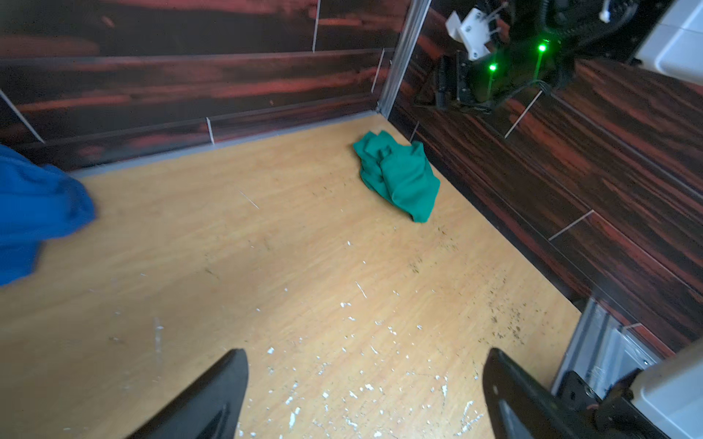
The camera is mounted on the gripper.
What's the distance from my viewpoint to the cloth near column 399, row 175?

547 millimeters

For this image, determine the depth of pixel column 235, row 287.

371 millimeters

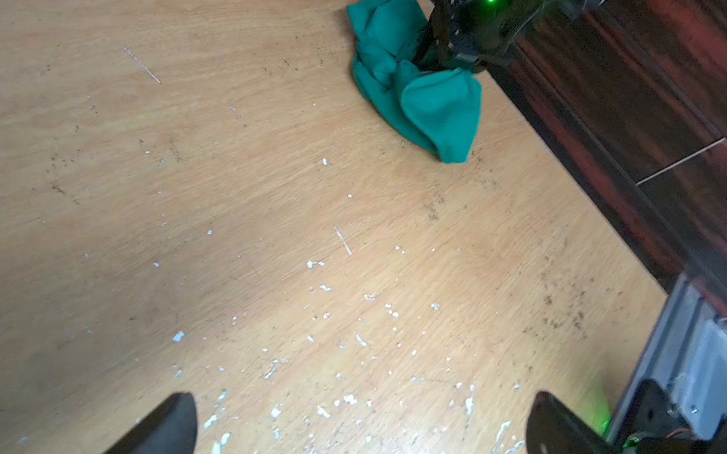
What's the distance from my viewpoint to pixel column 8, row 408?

208 millimeters

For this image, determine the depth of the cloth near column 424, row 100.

416 millimeters

